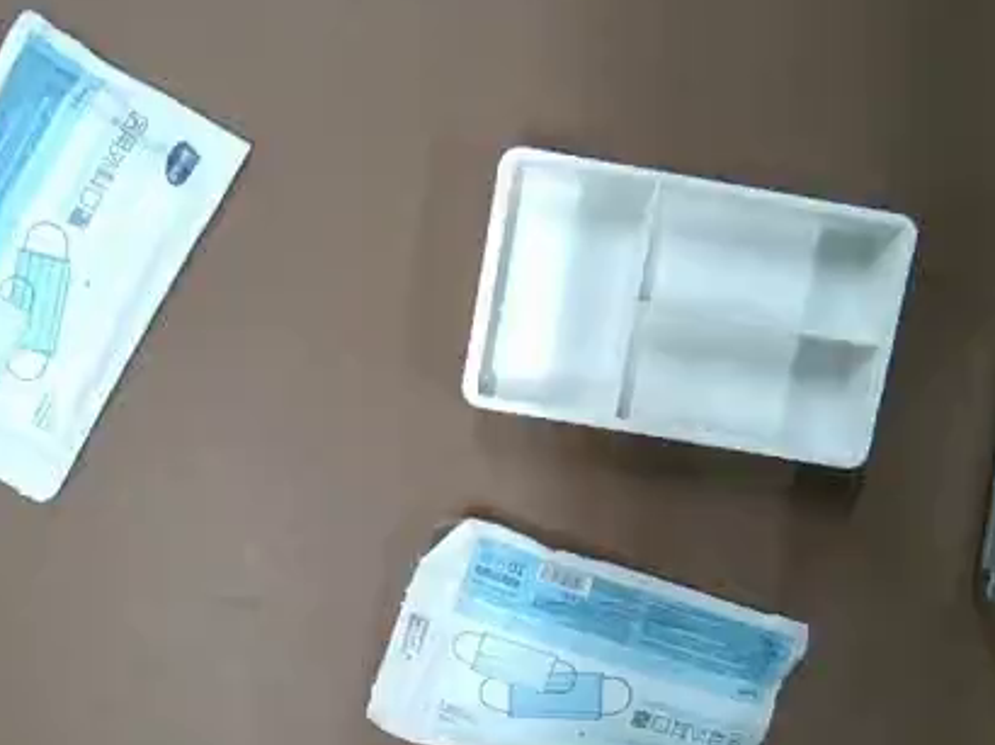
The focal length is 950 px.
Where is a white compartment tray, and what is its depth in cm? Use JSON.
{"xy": [663, 304], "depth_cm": 55.1}
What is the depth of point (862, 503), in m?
0.573
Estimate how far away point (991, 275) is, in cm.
55.5
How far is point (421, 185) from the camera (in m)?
0.549
